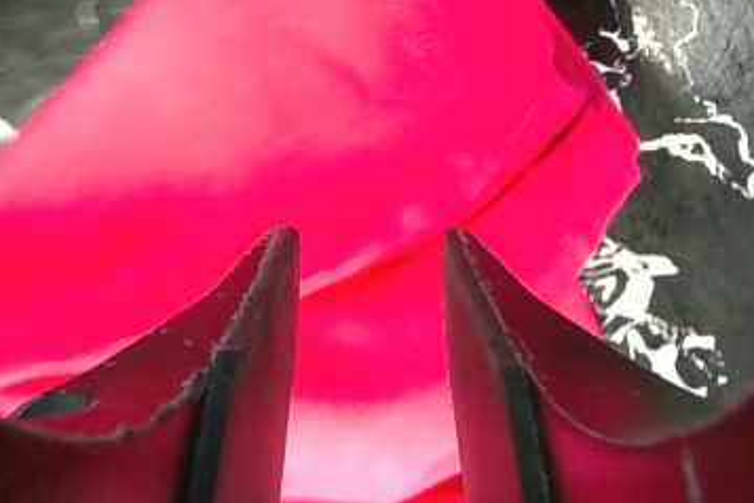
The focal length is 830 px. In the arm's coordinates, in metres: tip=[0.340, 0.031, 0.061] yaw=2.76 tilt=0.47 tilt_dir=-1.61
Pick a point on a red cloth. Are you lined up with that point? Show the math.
Red cloth: pixel (343, 70)
Where the gripper would land: (400, 156)
Error right in the image ≈ -0.013 m
Error up in the image ≈ 0.019 m
Image right, in the arm's axes = (cos(yaw), sin(yaw)) = (cos(2.76), sin(2.76)) = (-0.928, 0.372)
Image up, in the arm's axes = (-sin(yaw), cos(yaw)) = (-0.372, -0.928)
Move = error right × image right + error up × image up = -0.013 × (-0.928, 0.372) + 0.019 × (-0.372, -0.928) = (0.005, -0.022) m
Target = tip + move = (0.340, 0.031) + (0.005, -0.022) = (0.345, 0.009) m
Length of the move = √(0.005² + (-0.022)²) = 0.023 m
Lined up (within 0.02 m)? 0.023 ≥ 0.02, so no
